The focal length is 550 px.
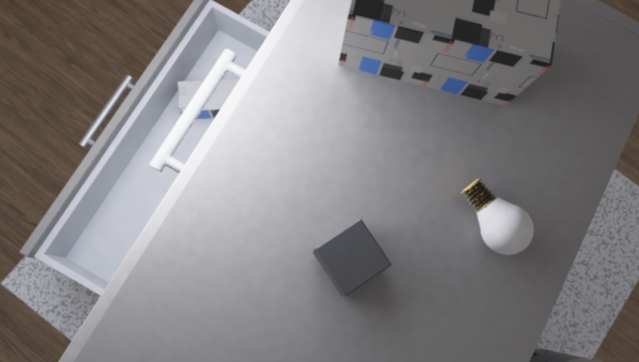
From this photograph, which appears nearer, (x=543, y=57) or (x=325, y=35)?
(x=543, y=57)

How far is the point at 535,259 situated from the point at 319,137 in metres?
0.17

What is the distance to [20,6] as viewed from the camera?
1.81m

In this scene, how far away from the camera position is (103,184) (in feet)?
2.41

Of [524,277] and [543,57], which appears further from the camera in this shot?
[524,277]

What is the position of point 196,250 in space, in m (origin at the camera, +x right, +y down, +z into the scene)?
(-0.081, 0.046, 0.367)

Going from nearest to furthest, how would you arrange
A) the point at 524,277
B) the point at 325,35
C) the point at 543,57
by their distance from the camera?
the point at 543,57, the point at 524,277, the point at 325,35

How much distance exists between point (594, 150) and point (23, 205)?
1.70 metres

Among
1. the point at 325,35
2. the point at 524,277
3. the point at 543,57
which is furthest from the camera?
the point at 325,35

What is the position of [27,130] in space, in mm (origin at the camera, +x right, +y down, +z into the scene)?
(-908, -157, 1735)

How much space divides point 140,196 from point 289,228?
1.494 feet

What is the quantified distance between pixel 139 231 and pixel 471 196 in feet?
1.73

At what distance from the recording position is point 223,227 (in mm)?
371

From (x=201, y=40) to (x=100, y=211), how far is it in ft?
0.91

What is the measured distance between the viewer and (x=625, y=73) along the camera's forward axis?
40.8 cm

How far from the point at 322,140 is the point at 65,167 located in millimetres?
1546

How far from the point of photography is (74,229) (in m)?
0.72

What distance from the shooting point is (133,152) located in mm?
772

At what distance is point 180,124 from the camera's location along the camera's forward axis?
43.5cm

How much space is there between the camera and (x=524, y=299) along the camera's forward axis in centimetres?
37.1

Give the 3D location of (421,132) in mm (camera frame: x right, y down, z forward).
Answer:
(73, -35, 391)

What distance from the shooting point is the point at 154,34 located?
5.966 ft
